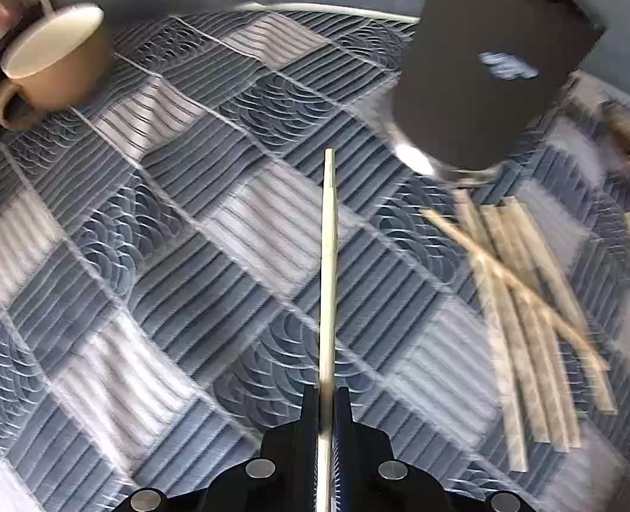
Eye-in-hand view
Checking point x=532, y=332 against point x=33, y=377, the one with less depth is point x=33, y=377.
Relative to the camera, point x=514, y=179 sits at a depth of 253 mm.
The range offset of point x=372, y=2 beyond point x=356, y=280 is 127 mm.
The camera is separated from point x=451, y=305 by 206 mm.
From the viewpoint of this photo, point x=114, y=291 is 187 mm away.
